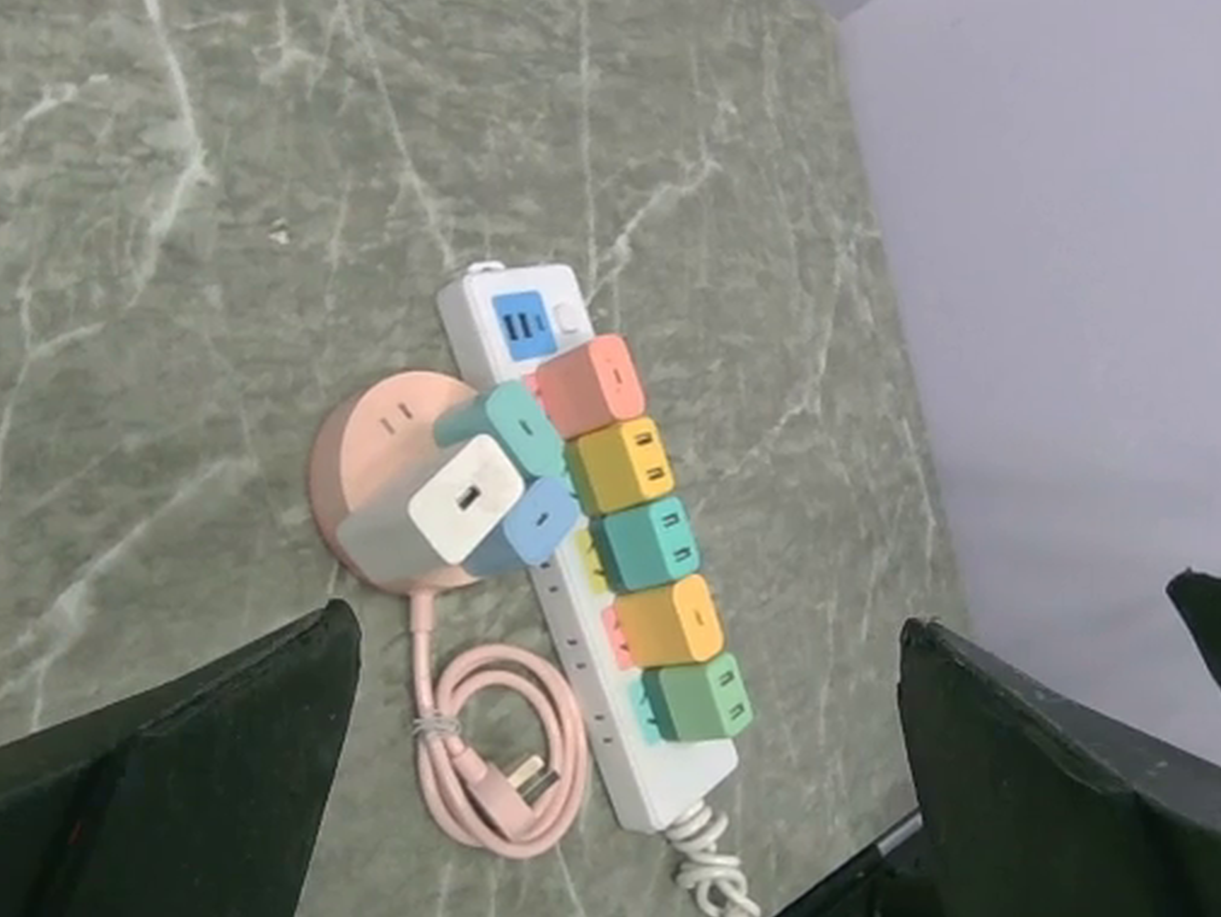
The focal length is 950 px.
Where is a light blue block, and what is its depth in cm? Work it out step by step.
Position in the image: (507, 413)
Edge pixels: (459, 407), (563, 446)
Size in the image = √((563 - 459)² + (446 - 407)²) = 111 px
True size ≈ 4.9 cm
Depth = focal length × true size / size in the image = 950 × 4.9 / 111 = 41.9 cm
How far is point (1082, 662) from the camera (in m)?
0.834
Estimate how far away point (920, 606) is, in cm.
80.2
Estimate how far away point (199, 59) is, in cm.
41.2
